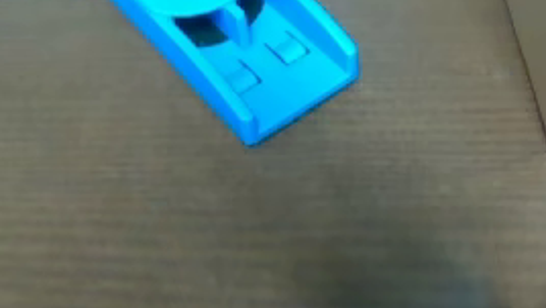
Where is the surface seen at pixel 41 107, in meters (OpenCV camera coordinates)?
(-0.090, -0.018, 0.263)

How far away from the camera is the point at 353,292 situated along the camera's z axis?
20.3 centimetres

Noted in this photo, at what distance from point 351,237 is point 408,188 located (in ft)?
0.088

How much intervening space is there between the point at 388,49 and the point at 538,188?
0.081 meters

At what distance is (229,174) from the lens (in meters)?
0.234

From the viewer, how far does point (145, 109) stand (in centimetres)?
25.7

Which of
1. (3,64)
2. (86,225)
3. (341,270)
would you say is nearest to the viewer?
(341,270)

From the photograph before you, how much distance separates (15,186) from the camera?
9.54 inches

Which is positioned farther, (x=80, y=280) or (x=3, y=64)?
(x=3, y=64)

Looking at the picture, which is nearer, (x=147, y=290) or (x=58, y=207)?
(x=147, y=290)

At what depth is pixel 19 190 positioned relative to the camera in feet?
0.790

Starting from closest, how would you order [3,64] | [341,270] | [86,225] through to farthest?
[341,270]
[86,225]
[3,64]

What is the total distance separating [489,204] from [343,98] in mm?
67

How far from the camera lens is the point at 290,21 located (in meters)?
0.259

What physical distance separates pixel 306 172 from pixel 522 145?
0.248 feet

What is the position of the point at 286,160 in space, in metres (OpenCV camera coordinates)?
(0.005, 0.002, 0.235)

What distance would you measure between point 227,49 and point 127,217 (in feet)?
0.243

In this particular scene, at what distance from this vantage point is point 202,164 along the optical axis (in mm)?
238

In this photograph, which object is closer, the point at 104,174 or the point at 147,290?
the point at 147,290

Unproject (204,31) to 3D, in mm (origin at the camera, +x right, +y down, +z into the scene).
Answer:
(-26, -46, 256)

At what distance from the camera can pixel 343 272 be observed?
8.17 inches

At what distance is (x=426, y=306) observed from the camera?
0.198m
